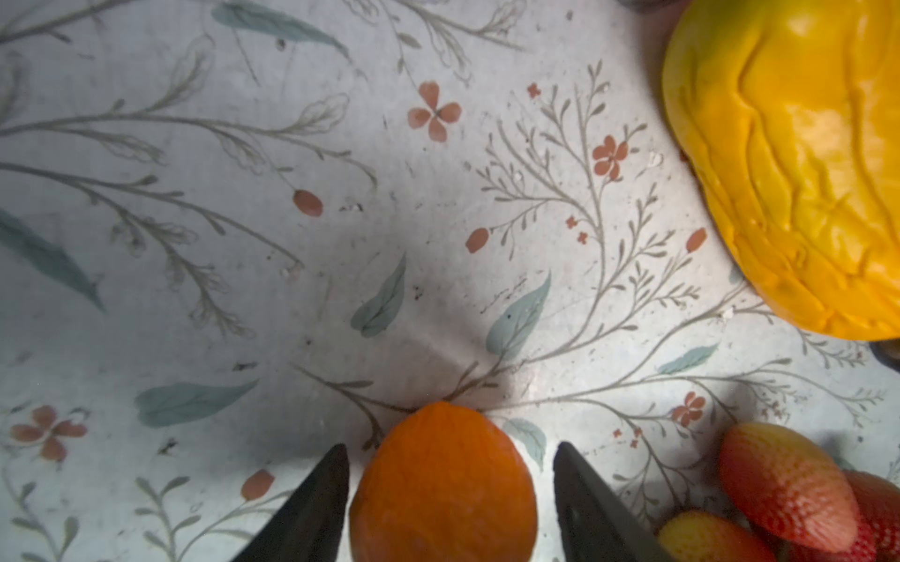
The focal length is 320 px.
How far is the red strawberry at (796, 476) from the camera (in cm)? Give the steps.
Real span ≈ 3.4 cm
Edge pixels: (766, 529), (815, 444)
Span in the image = √((815 − 766)² + (529 − 444)²) = 98 px
Depth = focal length × real span / span in the image = 320 × 3.4 / 98 = 11.1 cm
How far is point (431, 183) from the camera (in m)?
0.092
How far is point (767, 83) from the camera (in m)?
0.073
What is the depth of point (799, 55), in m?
0.068
